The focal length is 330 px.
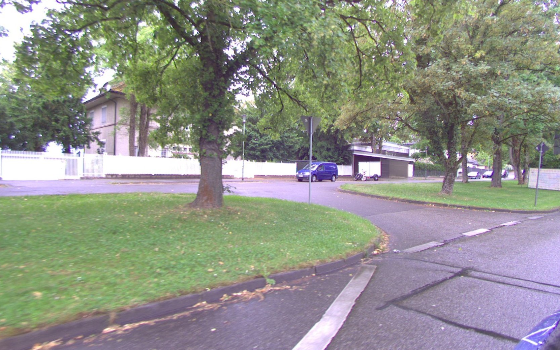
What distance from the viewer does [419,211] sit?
12.6 meters

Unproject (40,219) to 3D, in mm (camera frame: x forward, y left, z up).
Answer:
(6456, 4773, -853)

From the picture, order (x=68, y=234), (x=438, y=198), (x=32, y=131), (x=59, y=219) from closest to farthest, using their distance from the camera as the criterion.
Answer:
(x=68, y=234) < (x=59, y=219) < (x=438, y=198) < (x=32, y=131)

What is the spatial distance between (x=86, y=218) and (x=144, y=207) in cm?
166

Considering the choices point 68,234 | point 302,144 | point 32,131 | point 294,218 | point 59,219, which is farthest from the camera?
point 302,144

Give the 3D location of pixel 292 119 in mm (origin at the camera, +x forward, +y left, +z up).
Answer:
(13675, -514, 2181)

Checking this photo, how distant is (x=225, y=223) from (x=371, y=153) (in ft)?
137

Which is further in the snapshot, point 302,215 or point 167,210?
point 302,215

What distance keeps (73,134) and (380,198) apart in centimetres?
2306

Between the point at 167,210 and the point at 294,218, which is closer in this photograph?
the point at 167,210

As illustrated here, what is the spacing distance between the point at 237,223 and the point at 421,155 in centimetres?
7061

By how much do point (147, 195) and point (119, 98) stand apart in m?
20.9

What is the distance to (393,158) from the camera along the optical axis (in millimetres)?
54538

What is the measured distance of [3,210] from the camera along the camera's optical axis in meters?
7.09

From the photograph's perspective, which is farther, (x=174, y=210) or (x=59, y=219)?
(x=174, y=210)

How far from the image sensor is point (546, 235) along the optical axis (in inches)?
348

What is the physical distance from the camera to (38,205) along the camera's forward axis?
803 cm

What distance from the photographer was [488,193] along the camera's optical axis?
22181 mm

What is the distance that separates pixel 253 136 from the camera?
31511mm

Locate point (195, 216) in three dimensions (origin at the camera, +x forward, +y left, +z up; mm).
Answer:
(7577, 1936, -915)

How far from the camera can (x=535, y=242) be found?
7.90m

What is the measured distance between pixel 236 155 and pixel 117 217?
27.5 m

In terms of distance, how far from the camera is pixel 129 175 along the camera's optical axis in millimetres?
22640
